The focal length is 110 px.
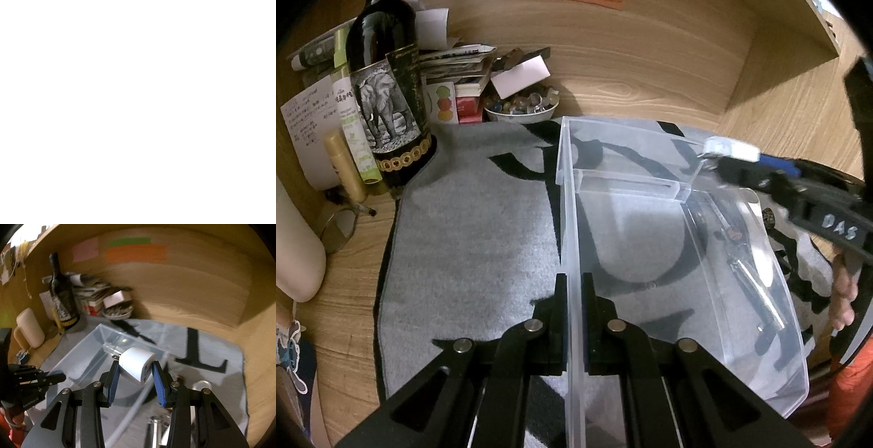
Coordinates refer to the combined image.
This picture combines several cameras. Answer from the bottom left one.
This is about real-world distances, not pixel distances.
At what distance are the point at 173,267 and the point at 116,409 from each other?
1.279 feet

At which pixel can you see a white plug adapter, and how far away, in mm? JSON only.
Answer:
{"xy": [136, 363], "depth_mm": 105}

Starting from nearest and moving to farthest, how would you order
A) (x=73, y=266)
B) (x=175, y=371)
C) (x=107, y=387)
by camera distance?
(x=107, y=387) → (x=175, y=371) → (x=73, y=266)

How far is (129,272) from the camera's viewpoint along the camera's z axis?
310mm

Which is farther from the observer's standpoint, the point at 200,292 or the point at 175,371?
the point at 200,292

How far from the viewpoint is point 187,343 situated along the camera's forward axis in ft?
0.93

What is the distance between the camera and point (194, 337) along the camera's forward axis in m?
0.30

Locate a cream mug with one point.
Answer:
(30, 327)

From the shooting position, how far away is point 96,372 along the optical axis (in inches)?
8.84

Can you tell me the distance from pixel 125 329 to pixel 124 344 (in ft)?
0.35

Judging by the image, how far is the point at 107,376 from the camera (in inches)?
3.45

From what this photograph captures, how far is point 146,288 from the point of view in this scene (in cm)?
33.4

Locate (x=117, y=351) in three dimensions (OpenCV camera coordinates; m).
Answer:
(-0.044, 0.031, 0.256)

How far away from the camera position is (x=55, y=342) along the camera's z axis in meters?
0.31

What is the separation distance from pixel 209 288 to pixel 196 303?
75 mm

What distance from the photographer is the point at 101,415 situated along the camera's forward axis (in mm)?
155

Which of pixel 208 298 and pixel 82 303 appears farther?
pixel 82 303

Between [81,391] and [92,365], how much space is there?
0.596 ft

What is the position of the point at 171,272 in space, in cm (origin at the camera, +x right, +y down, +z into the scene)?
(11.2, -20.2, 26.7)
